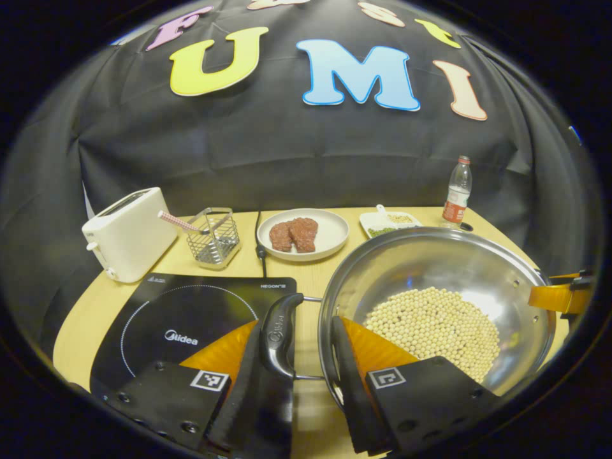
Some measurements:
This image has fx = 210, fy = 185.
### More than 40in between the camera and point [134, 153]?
no

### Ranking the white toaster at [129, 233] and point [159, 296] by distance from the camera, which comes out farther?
the white toaster at [129, 233]

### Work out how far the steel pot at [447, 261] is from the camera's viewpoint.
9in

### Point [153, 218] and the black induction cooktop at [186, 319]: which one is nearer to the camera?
the black induction cooktop at [186, 319]

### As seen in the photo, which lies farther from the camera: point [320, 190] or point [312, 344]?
point [320, 190]

